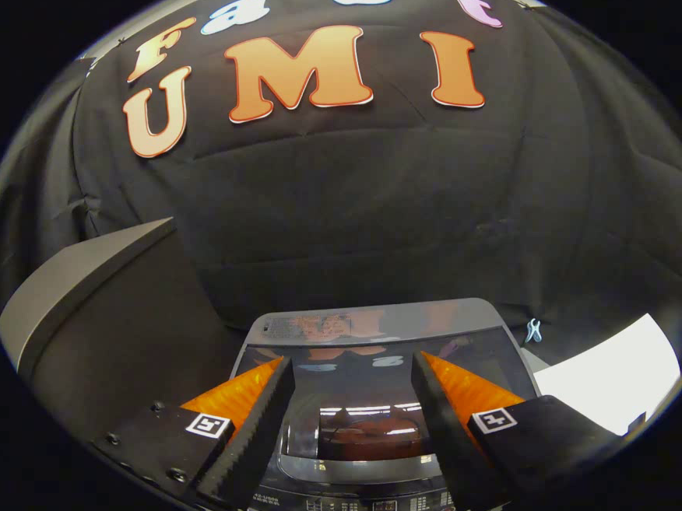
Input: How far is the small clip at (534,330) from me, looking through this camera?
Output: 93.4cm
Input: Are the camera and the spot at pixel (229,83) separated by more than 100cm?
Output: nope
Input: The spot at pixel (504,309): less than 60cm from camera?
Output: nope
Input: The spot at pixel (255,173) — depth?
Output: 60.9cm
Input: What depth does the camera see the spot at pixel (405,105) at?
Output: 51.5cm
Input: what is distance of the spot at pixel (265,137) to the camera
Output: 56.0cm
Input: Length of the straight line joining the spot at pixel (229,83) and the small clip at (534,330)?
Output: 169.4cm
